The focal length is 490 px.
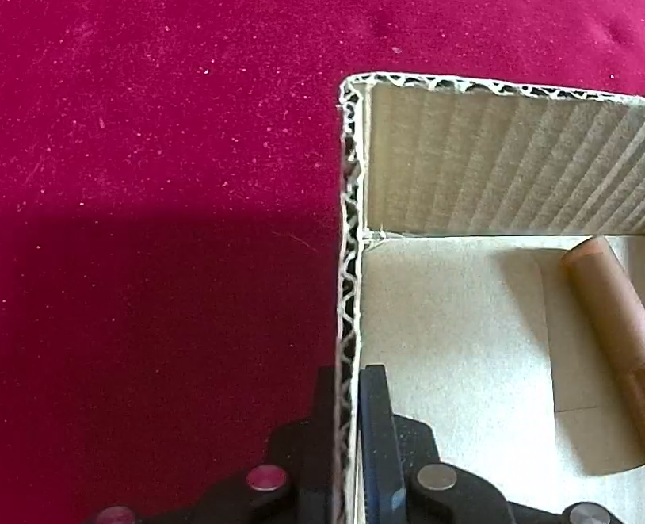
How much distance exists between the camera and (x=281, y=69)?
0.17m

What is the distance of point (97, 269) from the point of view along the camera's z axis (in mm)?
150

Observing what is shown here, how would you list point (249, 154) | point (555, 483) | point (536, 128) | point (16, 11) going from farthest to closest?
point (16, 11)
point (249, 154)
point (555, 483)
point (536, 128)

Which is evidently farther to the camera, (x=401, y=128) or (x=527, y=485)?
(x=527, y=485)

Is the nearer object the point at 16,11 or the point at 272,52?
the point at 272,52

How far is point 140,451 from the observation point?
0.13 meters

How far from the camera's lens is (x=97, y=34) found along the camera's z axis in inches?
7.52

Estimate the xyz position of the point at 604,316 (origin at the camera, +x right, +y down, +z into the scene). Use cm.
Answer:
(8.1, 1.6, 12.5)

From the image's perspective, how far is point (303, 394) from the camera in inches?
5.21

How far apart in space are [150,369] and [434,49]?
0.498 feet

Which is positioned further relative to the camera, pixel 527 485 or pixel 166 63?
pixel 166 63

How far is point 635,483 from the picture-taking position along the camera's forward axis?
0.375 feet

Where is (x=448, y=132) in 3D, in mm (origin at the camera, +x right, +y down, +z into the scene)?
(26, -27, 98)

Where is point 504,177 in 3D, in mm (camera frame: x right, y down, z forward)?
(44, -20, 112)

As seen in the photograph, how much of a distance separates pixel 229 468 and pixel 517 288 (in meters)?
0.10

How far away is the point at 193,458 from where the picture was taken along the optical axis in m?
0.13

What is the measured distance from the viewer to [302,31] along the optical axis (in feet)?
0.59

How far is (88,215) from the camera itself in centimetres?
15.8

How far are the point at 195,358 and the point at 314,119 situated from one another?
3.48 inches

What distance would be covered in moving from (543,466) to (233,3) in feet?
0.69

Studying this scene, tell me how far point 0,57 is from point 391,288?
0.23 metres

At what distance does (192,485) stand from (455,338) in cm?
8.6

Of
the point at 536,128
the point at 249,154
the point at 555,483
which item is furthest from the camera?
the point at 249,154
